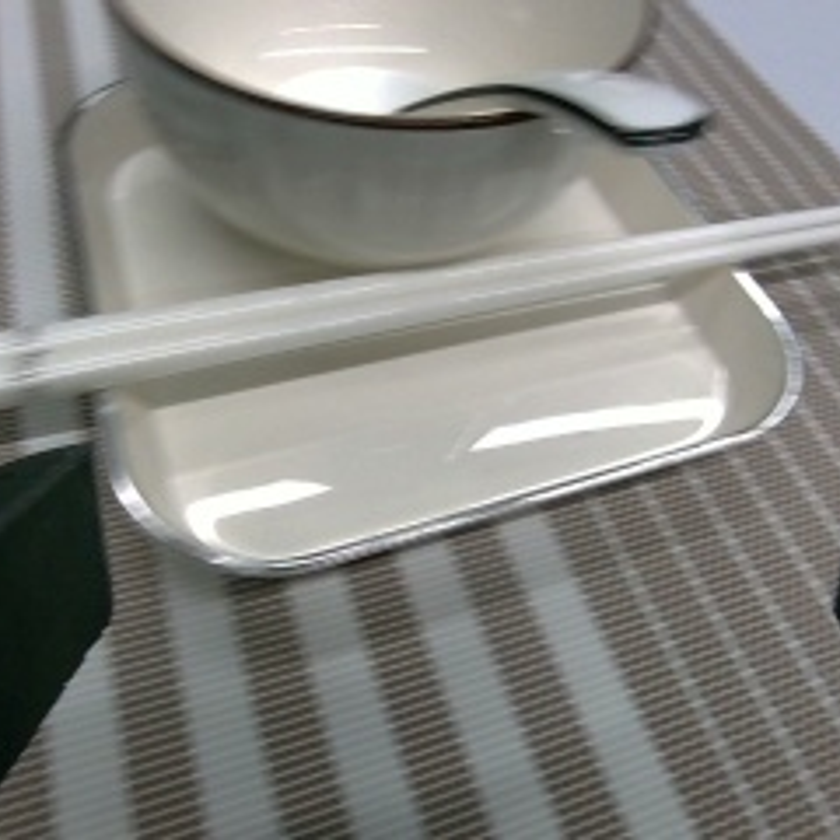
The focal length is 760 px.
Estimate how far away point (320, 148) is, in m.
0.131
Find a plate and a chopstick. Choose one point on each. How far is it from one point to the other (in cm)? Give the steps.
Plate: pixel (306, 460), depth: about 16.3 cm
Chopstick: pixel (75, 358), depth: about 14.4 cm
Difference across the image: about 4.6 cm
Depth difference = 16.3 - 14.4 = 1.9 cm
Distance = sqrt(difference across the image^2 + depth difference^2) = sqrt(4.6^2 + 1.9^2) = 5.0 cm
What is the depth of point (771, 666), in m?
0.150
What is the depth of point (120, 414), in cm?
14.7
